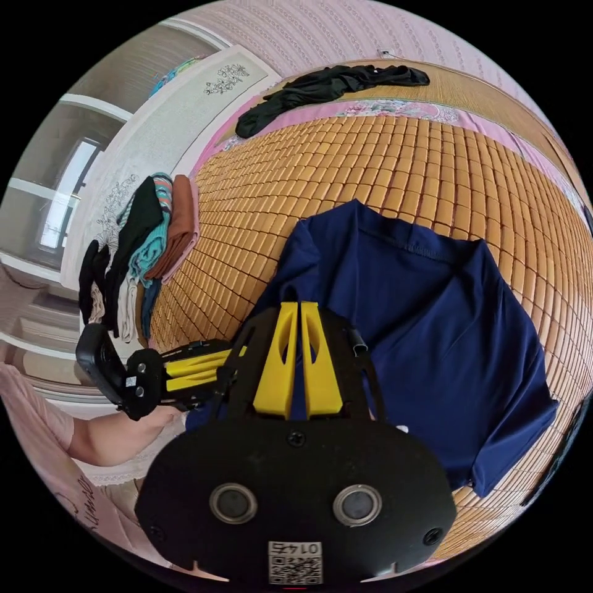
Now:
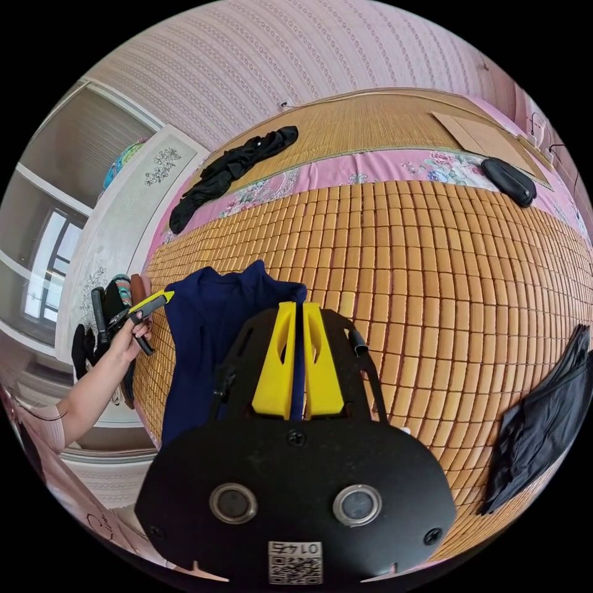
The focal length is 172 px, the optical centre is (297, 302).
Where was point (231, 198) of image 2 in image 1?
[352, 104]
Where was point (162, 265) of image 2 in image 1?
[221, 170]
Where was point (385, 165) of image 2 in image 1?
out of view
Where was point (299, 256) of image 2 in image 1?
[502, 194]
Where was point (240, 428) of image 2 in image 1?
on the gripper
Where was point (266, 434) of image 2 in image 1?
on the gripper
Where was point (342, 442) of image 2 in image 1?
on the gripper
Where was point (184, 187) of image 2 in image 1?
[251, 102]
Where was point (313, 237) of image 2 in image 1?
[509, 183]
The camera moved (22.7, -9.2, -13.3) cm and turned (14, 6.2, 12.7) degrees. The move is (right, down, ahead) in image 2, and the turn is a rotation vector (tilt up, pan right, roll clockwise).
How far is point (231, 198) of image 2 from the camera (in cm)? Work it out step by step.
Same point in image 1: (352, 104)
Lens distortion: too large to triangulate
Depth: about 50.4 cm
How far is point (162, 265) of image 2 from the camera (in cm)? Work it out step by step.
Same point in image 1: (221, 170)
Lens distortion: too large to triangulate
Depth: about 64.8 cm
